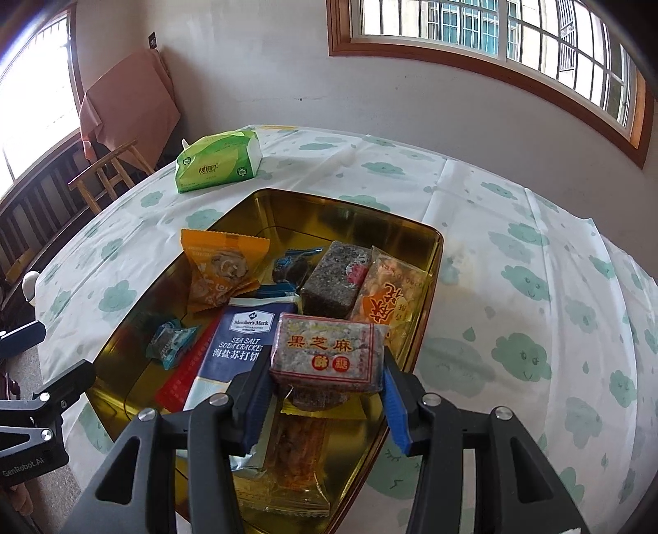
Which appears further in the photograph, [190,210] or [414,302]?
[190,210]

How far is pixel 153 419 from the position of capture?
0.199ft

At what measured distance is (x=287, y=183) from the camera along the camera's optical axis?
32.7 cm

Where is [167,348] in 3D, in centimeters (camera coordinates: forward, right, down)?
(14.6, -10.7, 4.5)

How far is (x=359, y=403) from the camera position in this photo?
0.400ft

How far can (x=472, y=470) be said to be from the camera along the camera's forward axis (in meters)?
0.11

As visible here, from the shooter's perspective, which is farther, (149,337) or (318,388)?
(149,337)

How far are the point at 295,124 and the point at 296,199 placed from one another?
128.4 centimetres

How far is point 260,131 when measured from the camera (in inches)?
21.65

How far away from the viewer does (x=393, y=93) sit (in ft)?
2.77

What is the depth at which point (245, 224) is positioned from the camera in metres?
0.23

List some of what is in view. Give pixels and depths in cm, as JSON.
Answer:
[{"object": "gold-lined red tin", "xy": [329, 208], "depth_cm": 21.6}, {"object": "red-and-yellow label", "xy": [329, 354], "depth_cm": 10.4}]

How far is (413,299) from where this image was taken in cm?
17.0

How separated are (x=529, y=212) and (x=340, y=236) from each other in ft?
1.05

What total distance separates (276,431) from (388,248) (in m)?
0.17

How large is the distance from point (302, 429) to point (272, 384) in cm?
3.8

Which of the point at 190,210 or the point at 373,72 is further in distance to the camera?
the point at 373,72

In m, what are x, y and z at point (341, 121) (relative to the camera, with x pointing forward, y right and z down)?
(1.070, 0.091, -0.807)
